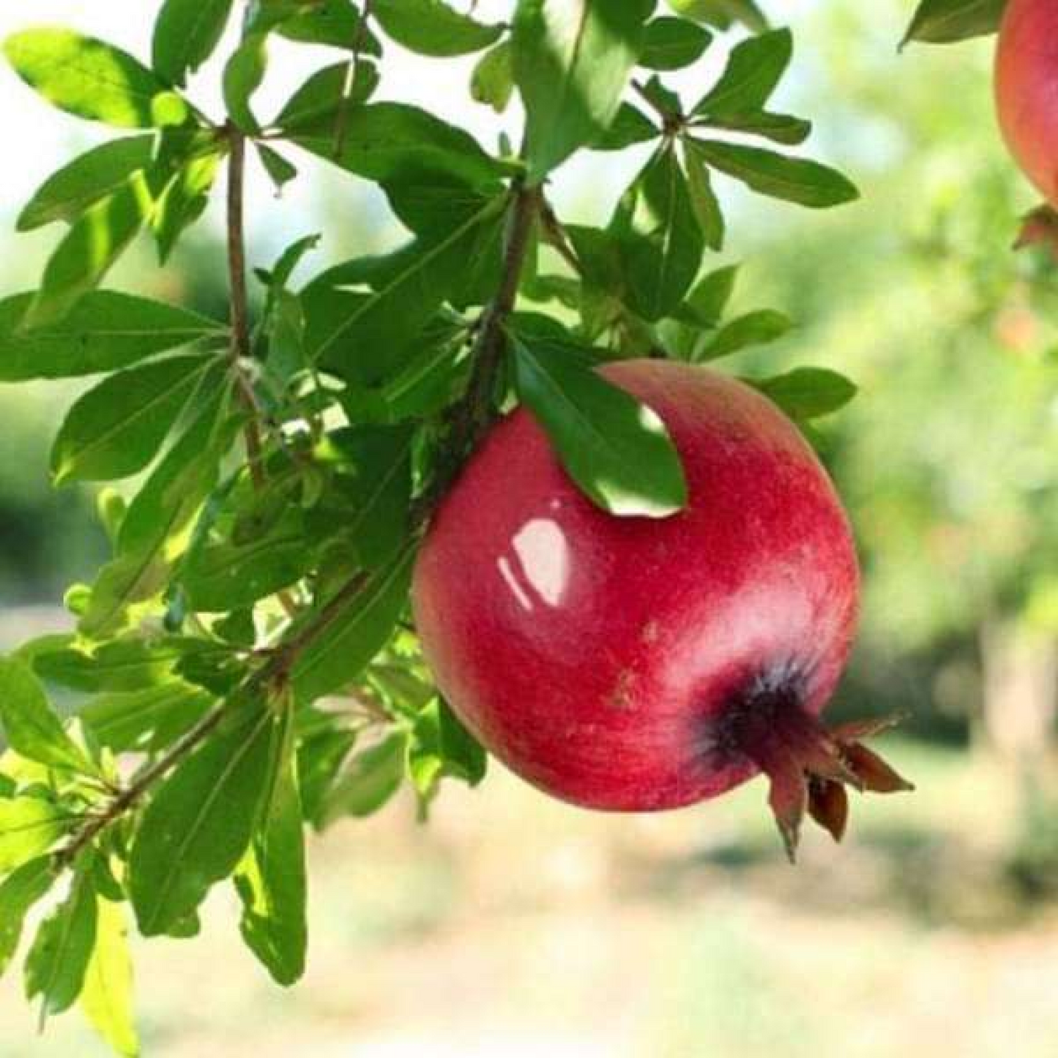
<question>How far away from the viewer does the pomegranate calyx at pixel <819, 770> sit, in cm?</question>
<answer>~54.9 cm</answer>
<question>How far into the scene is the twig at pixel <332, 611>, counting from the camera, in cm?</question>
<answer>~58.0 cm</answer>
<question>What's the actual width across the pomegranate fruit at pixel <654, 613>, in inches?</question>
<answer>~3.2 in</answer>
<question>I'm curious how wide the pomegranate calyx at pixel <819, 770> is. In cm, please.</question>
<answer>~2.4 cm</answer>
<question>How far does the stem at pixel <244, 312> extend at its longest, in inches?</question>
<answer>~3.6 in</answer>
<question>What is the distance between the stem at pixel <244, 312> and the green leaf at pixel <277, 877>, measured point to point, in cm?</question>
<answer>~11.3 cm</answer>
